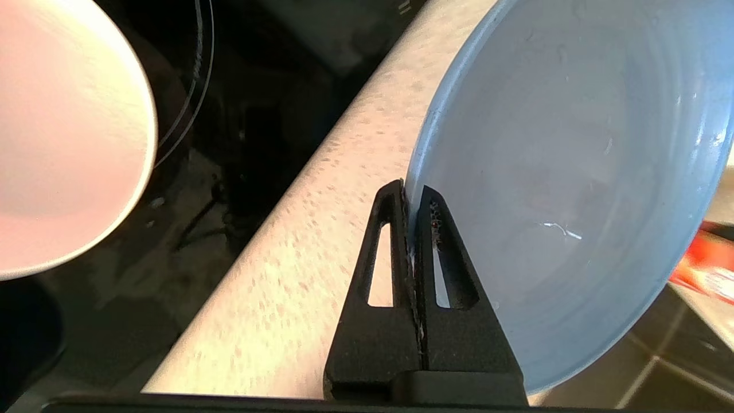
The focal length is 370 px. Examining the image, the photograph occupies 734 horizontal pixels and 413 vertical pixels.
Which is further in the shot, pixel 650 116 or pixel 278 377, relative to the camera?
pixel 278 377

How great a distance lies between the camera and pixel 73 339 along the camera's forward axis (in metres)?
0.198

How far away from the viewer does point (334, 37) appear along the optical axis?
0.211 metres

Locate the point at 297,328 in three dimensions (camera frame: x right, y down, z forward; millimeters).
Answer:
(-46, 76, 242)

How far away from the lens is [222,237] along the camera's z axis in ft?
0.706

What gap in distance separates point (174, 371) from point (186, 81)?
16.7 cm

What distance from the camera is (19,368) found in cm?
19.1

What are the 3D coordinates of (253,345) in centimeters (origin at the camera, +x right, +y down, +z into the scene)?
(-7.3, 8.5, 23.5)

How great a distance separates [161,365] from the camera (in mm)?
216

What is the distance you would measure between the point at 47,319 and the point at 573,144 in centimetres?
27.8

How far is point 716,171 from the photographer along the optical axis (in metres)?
0.189

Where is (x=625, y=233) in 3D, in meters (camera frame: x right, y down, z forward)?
(0.140, 0.012, 0.202)

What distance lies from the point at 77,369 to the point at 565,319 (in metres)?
0.266

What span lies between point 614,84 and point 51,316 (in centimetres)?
29.8

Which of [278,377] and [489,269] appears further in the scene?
[278,377]

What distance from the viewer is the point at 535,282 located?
0.195 m

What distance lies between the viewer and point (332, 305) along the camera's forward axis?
0.248 meters

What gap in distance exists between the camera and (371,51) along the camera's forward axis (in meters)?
0.220

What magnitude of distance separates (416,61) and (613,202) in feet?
0.449

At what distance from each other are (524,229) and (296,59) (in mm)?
152
